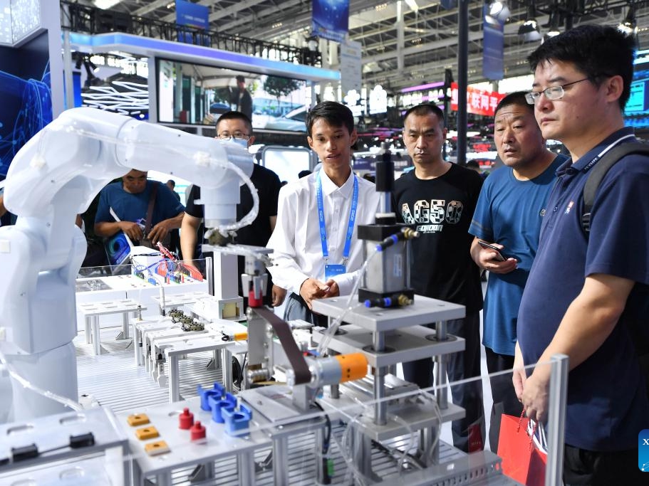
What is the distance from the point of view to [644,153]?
41.9 inches

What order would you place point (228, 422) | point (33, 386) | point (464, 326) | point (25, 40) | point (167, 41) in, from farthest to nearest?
point (167, 41) → point (25, 40) → point (464, 326) → point (33, 386) → point (228, 422)

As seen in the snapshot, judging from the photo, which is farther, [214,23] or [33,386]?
[214,23]

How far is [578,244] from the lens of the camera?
1134 mm

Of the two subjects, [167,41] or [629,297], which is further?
[167,41]

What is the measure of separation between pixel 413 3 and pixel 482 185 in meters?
11.8

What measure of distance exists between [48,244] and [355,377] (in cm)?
67

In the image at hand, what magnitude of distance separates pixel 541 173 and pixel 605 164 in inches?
33.3

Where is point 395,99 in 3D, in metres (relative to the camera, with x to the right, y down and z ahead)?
(2.26, -4.58, 17.10)

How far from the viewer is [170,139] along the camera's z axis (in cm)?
96

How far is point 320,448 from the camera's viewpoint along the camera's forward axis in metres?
0.86

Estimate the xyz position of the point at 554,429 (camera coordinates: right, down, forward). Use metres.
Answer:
(0.42, 0.34, 0.97)

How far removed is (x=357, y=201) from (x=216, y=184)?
102 centimetres

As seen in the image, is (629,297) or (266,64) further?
(266,64)

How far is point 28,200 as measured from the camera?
104 centimetres

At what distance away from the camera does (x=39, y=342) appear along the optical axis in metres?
1.05

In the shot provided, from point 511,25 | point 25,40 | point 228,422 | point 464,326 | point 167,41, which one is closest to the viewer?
point 228,422

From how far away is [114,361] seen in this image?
164cm

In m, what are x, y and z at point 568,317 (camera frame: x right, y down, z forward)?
(0.50, 0.15, 1.09)

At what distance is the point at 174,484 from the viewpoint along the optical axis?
835mm

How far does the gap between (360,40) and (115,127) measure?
16370 mm

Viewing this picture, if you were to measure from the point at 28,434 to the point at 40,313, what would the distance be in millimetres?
369

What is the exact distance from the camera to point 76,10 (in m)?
8.16
